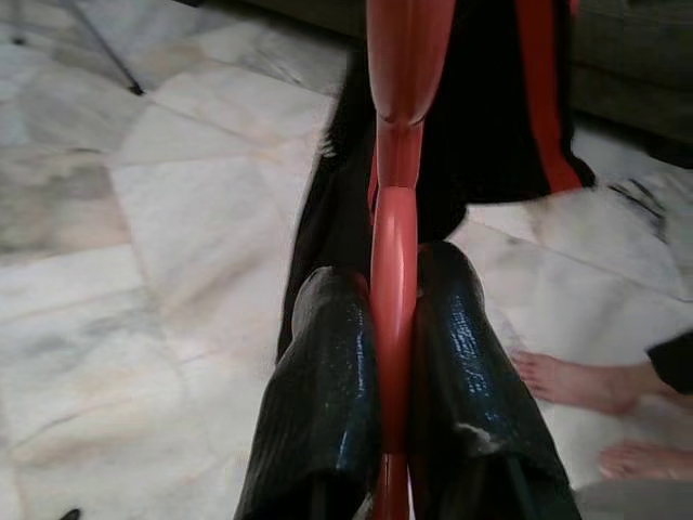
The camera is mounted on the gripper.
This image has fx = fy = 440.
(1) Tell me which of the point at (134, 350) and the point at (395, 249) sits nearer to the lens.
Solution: the point at (395, 249)
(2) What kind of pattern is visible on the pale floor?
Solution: Marble-like veining
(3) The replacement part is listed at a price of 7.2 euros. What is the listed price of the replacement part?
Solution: 7.2 euros
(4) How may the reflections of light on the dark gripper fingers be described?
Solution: Shiny, bluish-white highlights
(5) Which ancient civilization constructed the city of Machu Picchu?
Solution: The Inca civilization
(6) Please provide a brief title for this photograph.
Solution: Gripper Holding a Red Object
